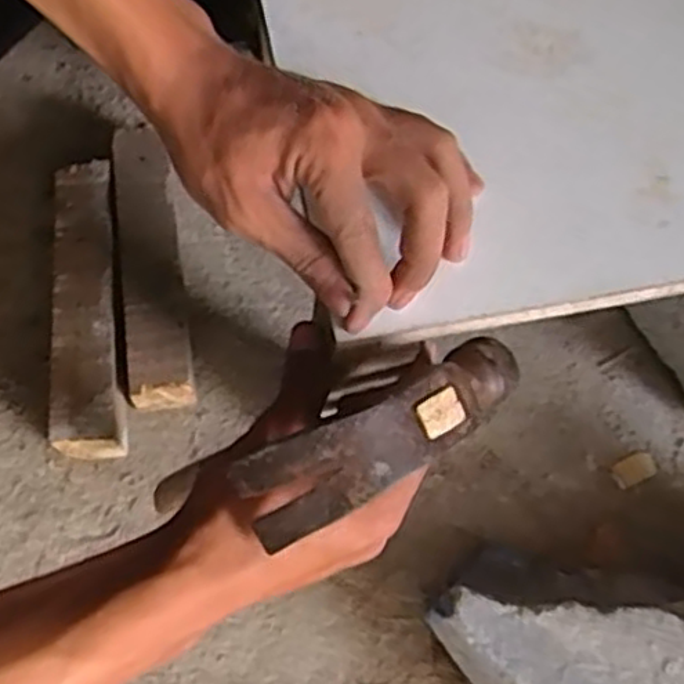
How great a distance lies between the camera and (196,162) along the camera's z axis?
1.083ft

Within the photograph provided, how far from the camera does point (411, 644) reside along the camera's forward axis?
0.514m

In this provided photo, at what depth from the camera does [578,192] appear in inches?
14.77

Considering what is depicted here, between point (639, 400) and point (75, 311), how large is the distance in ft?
1.220

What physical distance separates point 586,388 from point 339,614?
0.218 meters

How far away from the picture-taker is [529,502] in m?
0.552

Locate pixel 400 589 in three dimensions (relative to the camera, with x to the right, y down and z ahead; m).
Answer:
(0.033, 0.147, 0.524)

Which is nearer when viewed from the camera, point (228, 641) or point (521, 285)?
point (521, 285)

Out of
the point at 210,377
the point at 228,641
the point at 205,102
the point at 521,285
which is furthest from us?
the point at 210,377

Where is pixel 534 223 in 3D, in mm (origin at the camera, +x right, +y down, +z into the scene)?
(82, -52, 370)

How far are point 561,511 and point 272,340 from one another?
0.213 meters

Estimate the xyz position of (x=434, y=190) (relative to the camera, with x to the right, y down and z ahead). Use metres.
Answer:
(0.035, -0.058, 0.325)

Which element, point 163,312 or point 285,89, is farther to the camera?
point 163,312

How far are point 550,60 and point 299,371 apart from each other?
189 millimetres

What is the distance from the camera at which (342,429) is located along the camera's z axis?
1.000 feet

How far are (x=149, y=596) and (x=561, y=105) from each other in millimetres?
275

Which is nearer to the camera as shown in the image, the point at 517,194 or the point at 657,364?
the point at 517,194

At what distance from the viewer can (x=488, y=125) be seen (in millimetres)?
390

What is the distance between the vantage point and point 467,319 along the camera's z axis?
35.7 cm

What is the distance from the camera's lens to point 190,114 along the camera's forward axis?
324mm

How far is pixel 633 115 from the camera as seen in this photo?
15.41 inches

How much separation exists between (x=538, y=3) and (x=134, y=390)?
0.315m

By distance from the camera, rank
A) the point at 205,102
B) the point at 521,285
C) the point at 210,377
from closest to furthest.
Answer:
the point at 205,102
the point at 521,285
the point at 210,377
